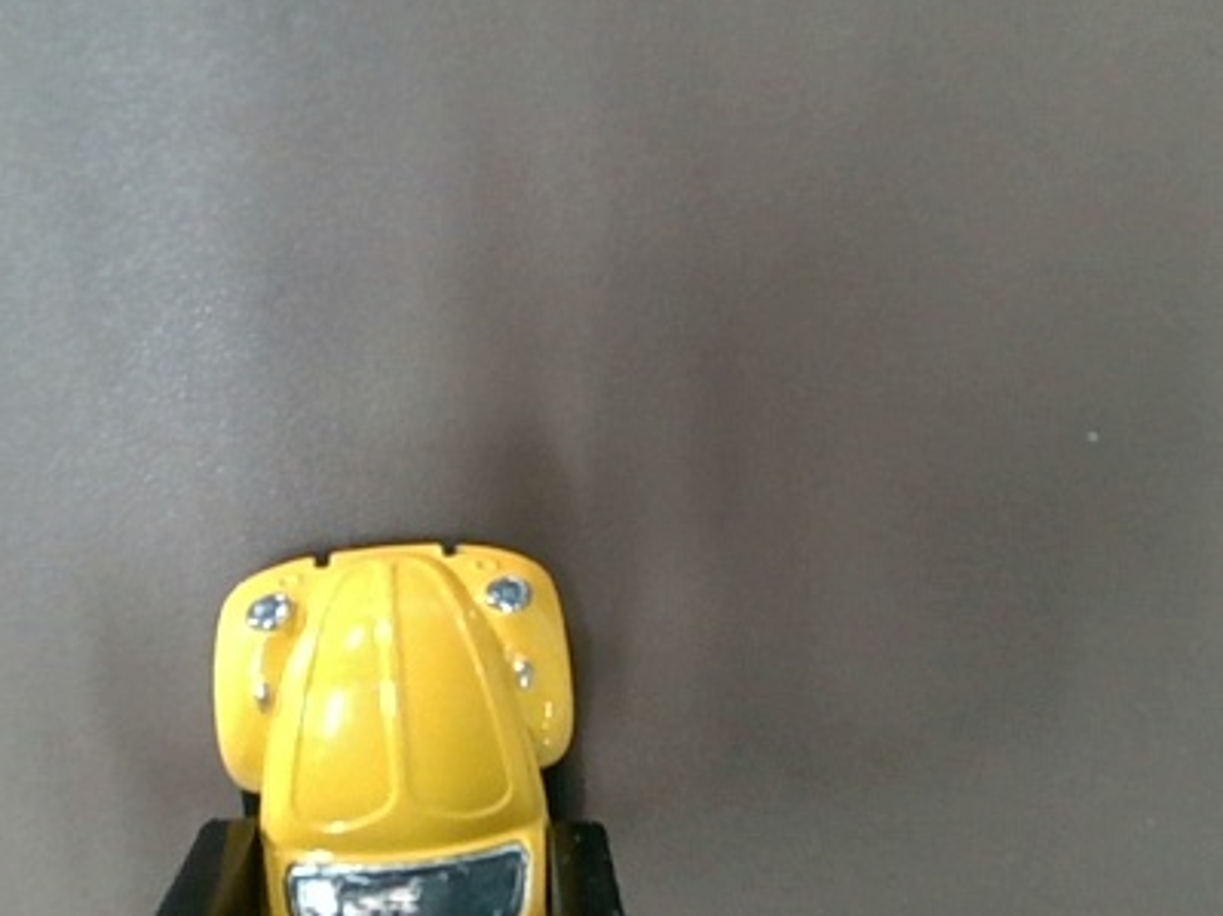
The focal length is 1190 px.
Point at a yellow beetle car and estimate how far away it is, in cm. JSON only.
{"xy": [393, 681], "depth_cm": 14.6}
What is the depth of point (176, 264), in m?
0.16
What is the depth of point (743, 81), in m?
0.16
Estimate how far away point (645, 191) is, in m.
0.16
